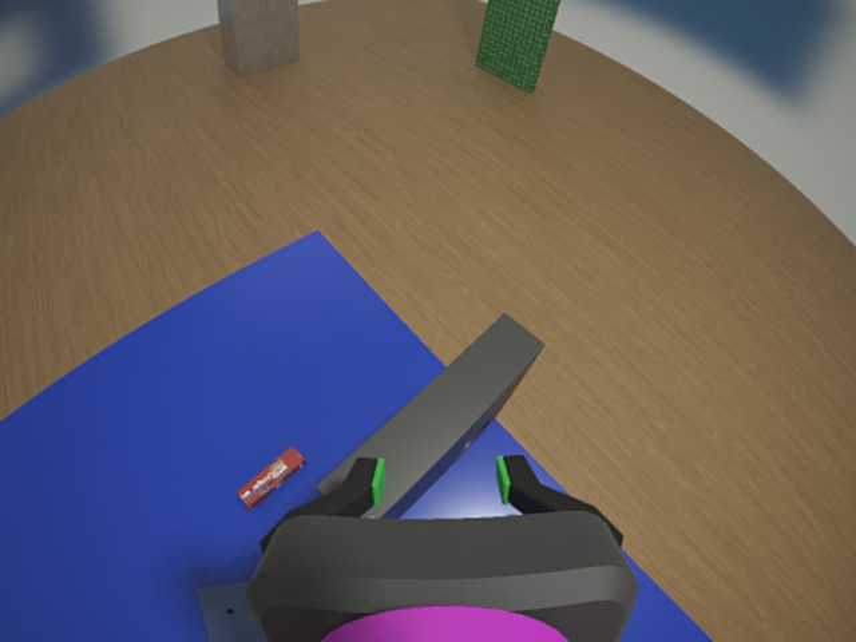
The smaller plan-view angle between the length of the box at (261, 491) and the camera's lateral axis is 47 degrees.
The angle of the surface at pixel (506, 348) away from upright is 90 degrees.
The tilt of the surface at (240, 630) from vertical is 90 degrees.
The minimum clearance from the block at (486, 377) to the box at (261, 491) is 1.9 inches.
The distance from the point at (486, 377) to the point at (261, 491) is 7.3 inches.
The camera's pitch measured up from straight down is 35 degrees.
